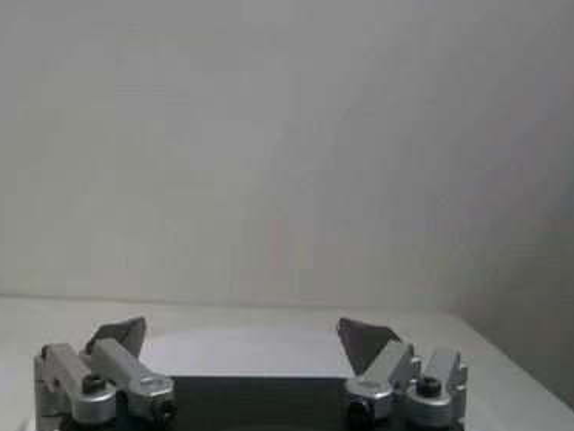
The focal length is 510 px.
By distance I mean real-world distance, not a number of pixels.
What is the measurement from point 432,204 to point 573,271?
20.1 centimetres

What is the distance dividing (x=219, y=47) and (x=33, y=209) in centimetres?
32.7

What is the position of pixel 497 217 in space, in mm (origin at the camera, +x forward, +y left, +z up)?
(688, -264, -2)

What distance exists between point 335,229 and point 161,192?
0.232m

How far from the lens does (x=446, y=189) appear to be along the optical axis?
2.224 feet

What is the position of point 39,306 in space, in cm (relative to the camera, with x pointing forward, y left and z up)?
(62.3, 31.9, -11.8)

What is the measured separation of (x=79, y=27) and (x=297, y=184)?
0.344m

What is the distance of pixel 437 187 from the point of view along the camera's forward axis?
67.7 cm

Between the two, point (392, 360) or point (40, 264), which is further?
point (40, 264)

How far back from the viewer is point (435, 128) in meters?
0.665

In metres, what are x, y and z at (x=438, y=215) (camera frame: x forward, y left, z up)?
(0.683, -0.191, 0.000)

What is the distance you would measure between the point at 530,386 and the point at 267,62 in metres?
0.446

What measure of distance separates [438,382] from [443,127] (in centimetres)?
54.9

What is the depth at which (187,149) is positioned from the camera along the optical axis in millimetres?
650

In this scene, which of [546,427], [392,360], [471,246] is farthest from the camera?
[471,246]

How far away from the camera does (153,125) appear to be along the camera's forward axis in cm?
64.4

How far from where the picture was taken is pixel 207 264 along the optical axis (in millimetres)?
674

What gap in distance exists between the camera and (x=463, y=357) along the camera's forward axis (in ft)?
1.861

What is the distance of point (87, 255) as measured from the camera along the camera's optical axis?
66.3 cm

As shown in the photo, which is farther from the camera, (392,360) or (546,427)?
(546,427)

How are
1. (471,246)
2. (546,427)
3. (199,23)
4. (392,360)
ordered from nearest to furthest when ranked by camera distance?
(392,360) < (546,427) < (199,23) < (471,246)

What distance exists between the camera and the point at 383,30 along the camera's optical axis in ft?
2.102
